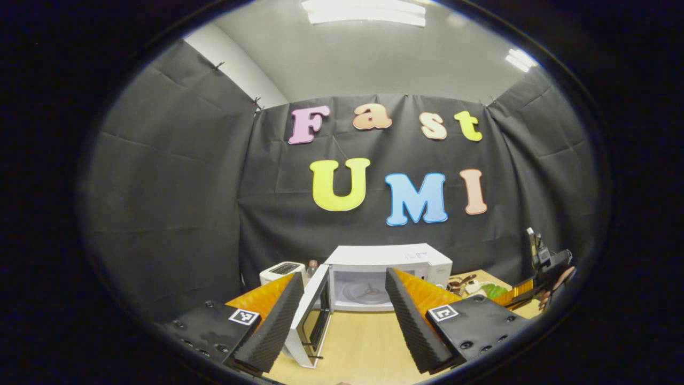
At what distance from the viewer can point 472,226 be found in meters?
0.803

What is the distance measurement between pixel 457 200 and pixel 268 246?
3.922 feet

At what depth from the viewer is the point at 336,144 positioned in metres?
1.028

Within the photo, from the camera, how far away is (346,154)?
100.5cm

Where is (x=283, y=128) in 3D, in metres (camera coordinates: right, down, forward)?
(-0.425, -0.558, 1.108)

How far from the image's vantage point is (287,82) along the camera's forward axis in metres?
2.019

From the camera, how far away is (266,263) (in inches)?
36.93

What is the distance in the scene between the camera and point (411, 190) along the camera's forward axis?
3.008ft

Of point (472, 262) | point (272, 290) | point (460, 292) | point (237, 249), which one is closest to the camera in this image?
point (272, 290)

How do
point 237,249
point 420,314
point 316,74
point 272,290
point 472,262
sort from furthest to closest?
point 316,74
point 237,249
point 472,262
point 272,290
point 420,314

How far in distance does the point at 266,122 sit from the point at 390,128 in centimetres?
94.2

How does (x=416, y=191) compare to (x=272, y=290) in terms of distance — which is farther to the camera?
(x=416, y=191)

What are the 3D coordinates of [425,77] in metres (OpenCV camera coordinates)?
(1.141, -1.841, 1.569)

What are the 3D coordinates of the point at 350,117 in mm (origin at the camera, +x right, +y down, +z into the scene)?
(59, -615, 1063)

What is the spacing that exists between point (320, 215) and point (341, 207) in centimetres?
12.3

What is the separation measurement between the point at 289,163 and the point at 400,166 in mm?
686

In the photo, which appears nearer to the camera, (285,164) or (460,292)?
(460,292)

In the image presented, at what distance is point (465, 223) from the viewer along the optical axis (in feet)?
2.692

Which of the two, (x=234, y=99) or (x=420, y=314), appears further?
(x=234, y=99)

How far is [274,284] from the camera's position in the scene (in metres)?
0.112

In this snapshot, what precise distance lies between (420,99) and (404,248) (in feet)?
3.940

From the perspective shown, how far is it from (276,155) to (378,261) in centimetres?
94.8

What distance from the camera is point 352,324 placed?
452 millimetres
